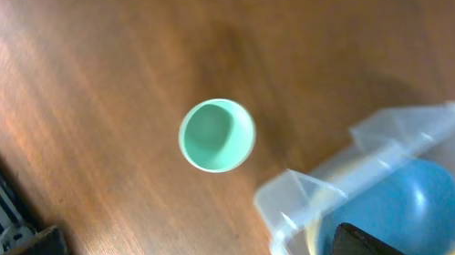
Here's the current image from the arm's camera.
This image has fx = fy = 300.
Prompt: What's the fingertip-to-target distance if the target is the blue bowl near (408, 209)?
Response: Something like 43.8 centimetres.

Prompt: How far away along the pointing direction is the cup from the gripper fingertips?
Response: It's 27.8 centimetres.

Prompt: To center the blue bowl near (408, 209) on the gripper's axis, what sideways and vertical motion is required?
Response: Move the gripper 29.0 centimetres to the right and 20.5 centimetres down.

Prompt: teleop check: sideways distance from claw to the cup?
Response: 1.7 centimetres to the right, more or less.

